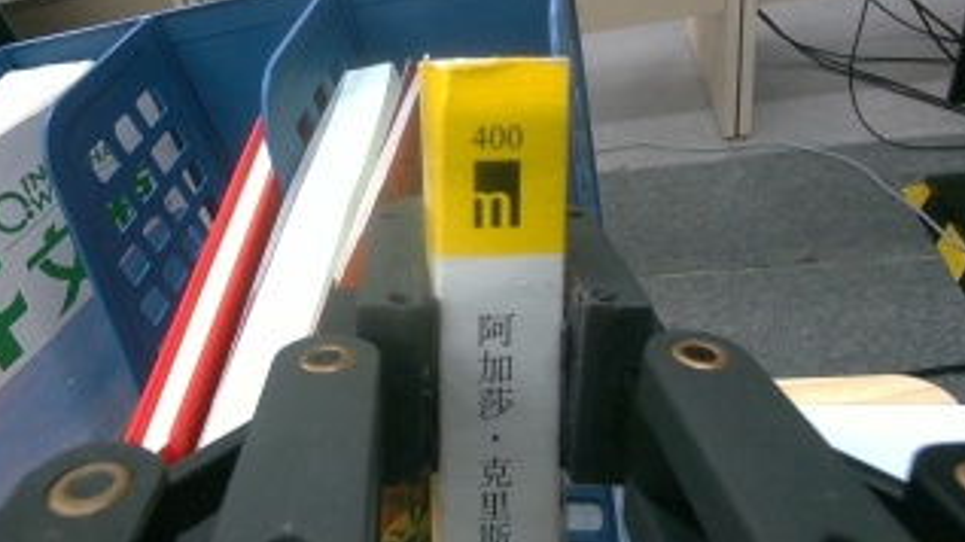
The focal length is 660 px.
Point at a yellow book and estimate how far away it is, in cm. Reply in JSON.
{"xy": [500, 281], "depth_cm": 7.9}
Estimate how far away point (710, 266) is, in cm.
130.2
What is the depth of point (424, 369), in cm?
7.7
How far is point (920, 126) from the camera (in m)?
1.449
